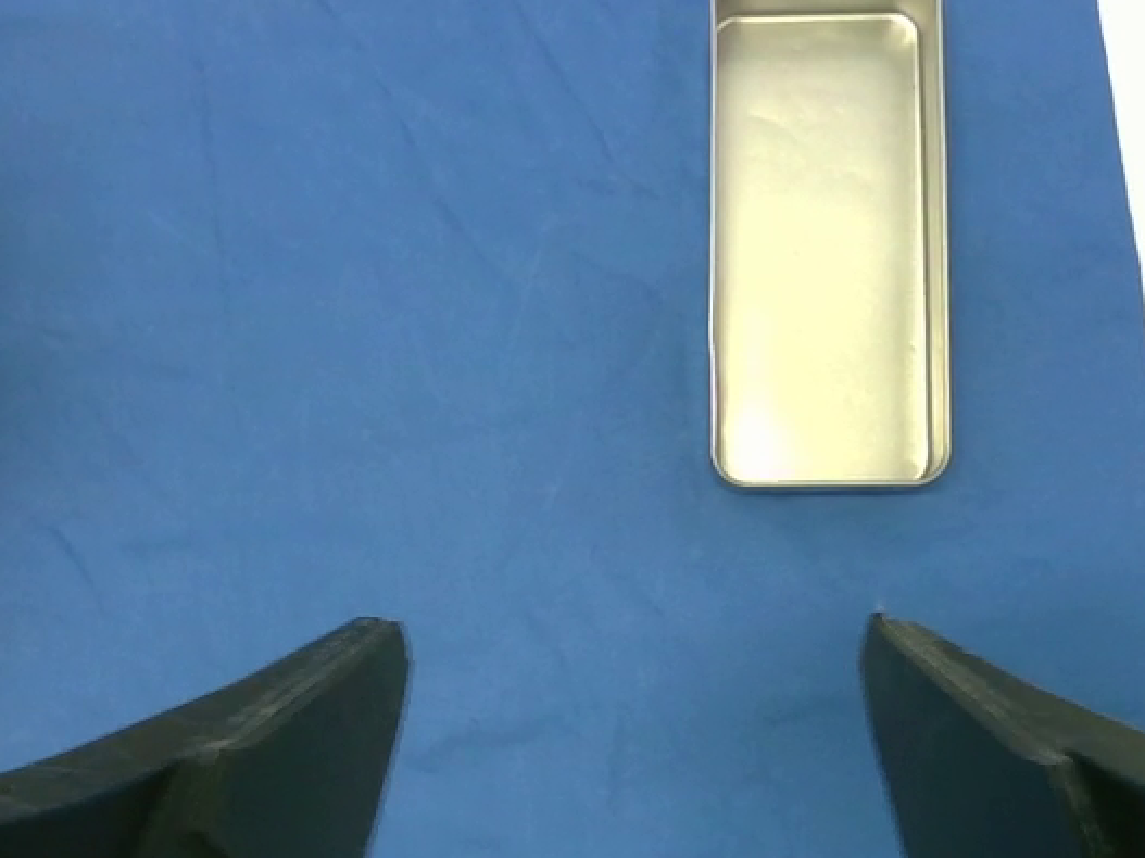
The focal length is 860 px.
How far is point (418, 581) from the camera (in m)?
0.35
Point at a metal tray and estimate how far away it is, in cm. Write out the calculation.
Position in the image: (828, 179)
Edge pixels: (711, 243), (946, 243)
Span in the image = 946 − 711 = 235 px
Real span ≈ 9.3 cm
Distance from the camera = focal length × real span ÷ span in the image = 860 × 9.3 ÷ 235 = 34.0 cm
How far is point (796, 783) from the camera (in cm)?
33.1
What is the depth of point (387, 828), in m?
0.34
